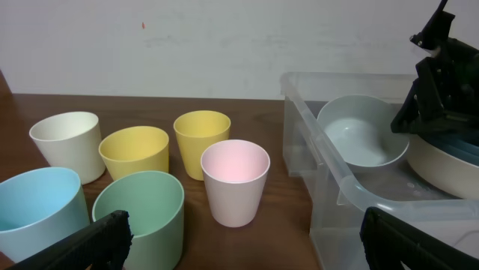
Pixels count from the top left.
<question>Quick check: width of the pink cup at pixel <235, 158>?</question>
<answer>64 mm</answer>
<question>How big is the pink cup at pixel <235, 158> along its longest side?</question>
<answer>99 mm</answer>
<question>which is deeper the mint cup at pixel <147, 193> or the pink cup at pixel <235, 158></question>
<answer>the pink cup</answer>
